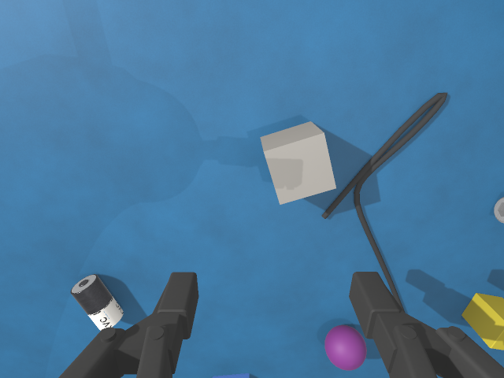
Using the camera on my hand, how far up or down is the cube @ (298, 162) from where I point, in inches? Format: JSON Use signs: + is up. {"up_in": 0.7}
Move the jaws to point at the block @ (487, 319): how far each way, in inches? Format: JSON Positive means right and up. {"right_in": 9.1, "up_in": -6.2}
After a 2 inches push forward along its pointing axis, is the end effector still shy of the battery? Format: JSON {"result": true}
